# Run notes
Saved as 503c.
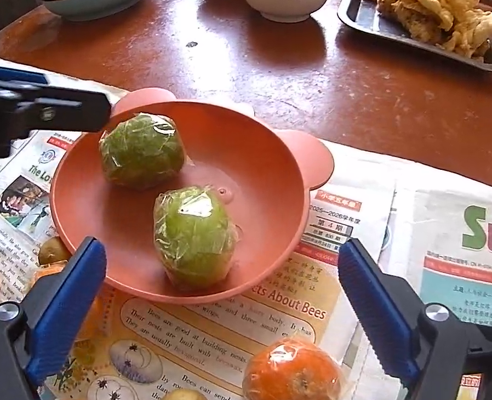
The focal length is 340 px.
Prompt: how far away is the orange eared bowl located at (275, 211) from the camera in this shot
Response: 19.0 centimetres

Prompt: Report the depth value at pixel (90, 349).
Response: 15.5 centimetres

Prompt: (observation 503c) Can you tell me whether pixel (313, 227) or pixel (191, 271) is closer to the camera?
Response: pixel (191, 271)

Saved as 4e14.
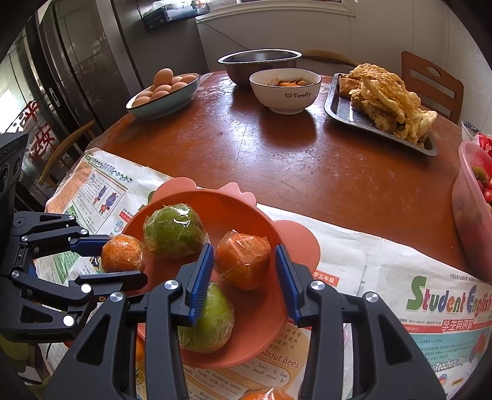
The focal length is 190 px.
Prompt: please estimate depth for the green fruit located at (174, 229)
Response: 13.0 centimetres

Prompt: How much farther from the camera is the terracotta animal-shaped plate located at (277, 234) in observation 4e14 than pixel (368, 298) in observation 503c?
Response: 3.6 centimetres

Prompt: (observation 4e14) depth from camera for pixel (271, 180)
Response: 19.7 centimetres

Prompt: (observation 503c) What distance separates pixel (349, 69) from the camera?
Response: 28.8 centimetres

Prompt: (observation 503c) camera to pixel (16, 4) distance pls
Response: 63.9 centimetres

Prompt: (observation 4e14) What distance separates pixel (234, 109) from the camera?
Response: 30.9 centimetres

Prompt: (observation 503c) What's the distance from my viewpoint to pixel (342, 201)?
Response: 20.4 centimetres

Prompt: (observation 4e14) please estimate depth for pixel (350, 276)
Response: 12.3 centimetres

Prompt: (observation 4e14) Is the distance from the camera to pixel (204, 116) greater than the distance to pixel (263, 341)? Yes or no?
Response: yes

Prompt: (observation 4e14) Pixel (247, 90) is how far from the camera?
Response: 35.9 centimetres

